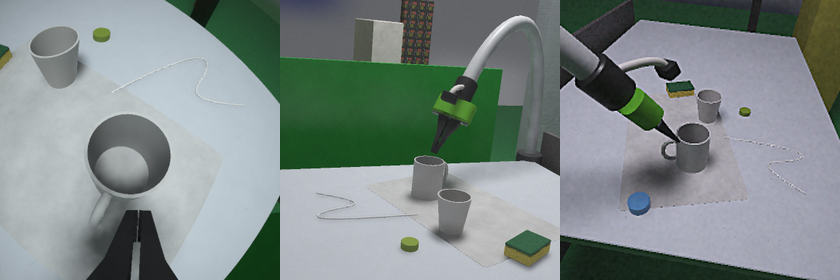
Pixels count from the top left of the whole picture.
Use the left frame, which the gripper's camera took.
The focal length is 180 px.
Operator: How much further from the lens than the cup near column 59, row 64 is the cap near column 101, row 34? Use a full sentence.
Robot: The depth offset of the cap near column 101, row 34 relative to the cup near column 59, row 64 is 4.0 in.
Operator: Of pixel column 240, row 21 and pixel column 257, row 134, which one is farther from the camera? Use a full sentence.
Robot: Of the two, pixel column 257, row 134 and pixel column 240, row 21, the farther is pixel column 240, row 21.
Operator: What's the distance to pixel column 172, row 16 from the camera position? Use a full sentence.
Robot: Pixel column 172, row 16 has a depth from the camera of 16.2 in.
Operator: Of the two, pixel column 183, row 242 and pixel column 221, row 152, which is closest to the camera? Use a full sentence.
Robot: Looking at pixel column 183, row 242 and pixel column 221, row 152, what sits nearer the lens is pixel column 183, row 242.
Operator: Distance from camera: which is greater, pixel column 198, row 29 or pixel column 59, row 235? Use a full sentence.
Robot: Comparing pixel column 198, row 29 with pixel column 59, row 235, the object at greater depth is pixel column 198, row 29.
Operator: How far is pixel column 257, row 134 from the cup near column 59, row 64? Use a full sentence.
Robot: The segment joining pixel column 257, row 134 and the cup near column 59, row 64 has a length of 14.3 in.
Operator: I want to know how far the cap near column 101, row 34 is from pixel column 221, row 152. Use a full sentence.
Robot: The real-world distance between the cap near column 101, row 34 and pixel column 221, row 152 is approximately 12.3 in.
